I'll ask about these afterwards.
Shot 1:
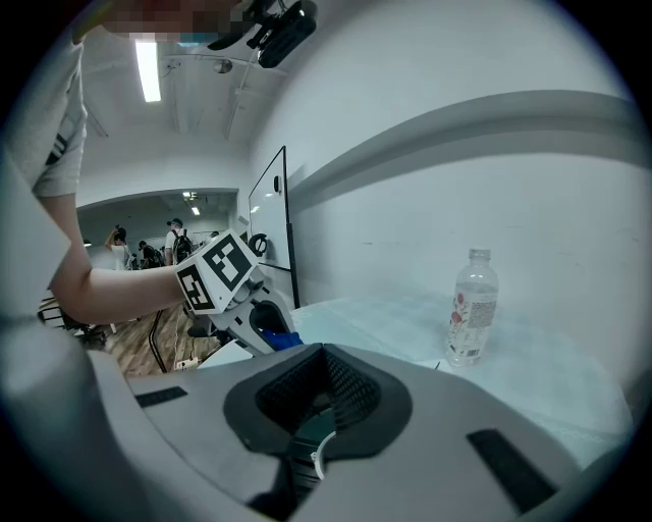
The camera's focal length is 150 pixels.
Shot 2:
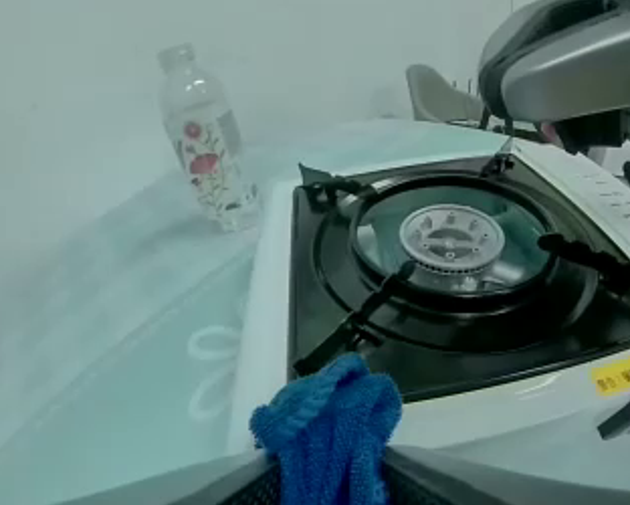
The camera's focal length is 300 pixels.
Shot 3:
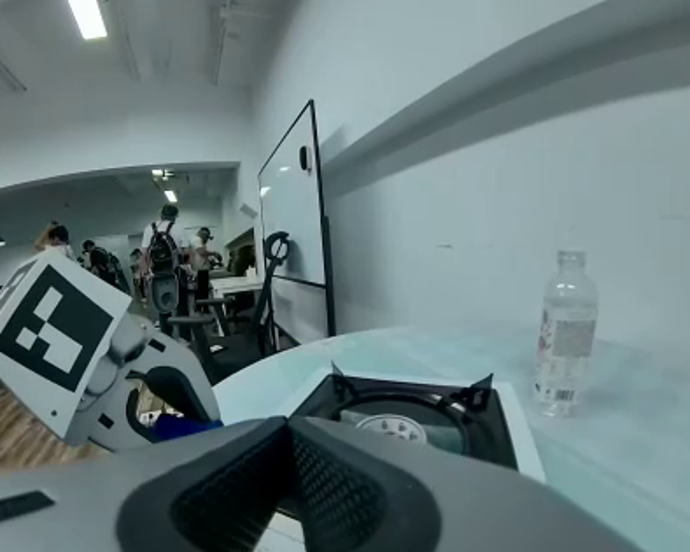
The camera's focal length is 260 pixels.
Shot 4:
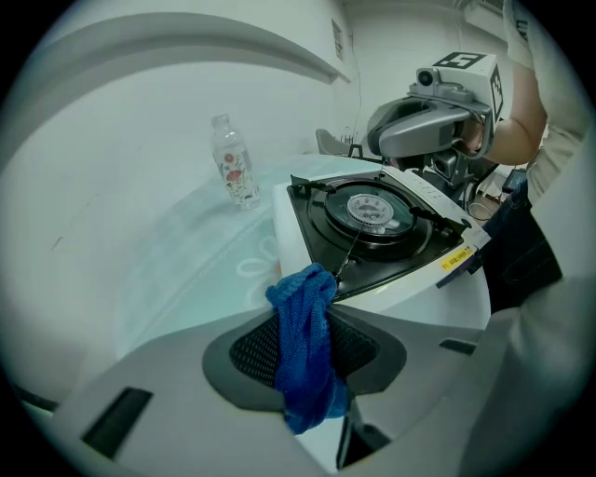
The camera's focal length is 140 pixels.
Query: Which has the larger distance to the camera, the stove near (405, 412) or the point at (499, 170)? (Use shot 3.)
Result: the point at (499, 170)
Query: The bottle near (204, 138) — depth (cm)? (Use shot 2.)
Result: 33.3 centimeters
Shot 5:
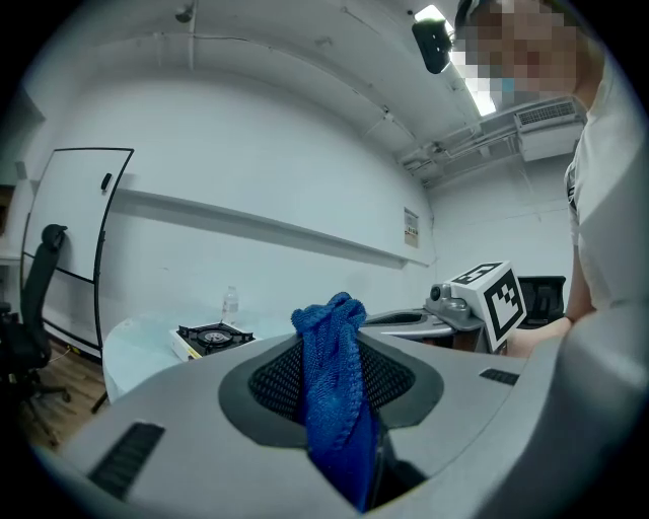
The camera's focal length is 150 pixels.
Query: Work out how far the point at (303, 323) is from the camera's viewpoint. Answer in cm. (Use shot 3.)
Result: 236.0 centimeters
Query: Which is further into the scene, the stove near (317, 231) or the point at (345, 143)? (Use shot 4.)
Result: the point at (345, 143)
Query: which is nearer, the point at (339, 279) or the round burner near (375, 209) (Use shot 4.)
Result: the point at (339, 279)
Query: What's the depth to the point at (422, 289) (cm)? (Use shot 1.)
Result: 66.1 centimeters
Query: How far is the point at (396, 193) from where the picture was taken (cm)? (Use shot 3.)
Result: 120.4 centimeters
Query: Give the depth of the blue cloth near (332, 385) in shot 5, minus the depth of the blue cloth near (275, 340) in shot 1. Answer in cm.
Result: -12.8 centimeters
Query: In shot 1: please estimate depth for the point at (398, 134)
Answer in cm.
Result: 52.3 centimeters
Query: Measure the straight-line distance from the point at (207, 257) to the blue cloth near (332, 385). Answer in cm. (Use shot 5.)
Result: 127.8 centimeters
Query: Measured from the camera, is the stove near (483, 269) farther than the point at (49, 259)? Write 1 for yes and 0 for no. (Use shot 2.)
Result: 0
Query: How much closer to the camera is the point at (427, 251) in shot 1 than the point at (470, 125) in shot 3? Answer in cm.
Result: 20.2 centimeters
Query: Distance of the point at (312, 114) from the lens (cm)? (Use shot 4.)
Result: 114.2 centimeters
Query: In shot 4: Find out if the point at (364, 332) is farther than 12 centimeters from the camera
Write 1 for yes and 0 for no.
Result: 0
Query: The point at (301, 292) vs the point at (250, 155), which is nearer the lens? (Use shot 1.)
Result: the point at (301, 292)
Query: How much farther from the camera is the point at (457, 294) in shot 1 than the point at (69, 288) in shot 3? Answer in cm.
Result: 14.7 centimeters
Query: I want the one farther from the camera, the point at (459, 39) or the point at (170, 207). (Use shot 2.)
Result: the point at (459, 39)
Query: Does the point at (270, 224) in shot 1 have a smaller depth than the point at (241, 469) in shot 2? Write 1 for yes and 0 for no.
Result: 0
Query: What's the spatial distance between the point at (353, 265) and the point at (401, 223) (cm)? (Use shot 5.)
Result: 94.3 centimeters
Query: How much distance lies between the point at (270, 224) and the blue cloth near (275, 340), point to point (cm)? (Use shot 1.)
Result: 120.8 centimeters
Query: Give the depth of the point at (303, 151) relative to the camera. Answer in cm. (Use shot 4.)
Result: 122.9 centimeters
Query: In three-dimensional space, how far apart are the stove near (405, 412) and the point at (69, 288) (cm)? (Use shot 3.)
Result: 30.0 centimeters
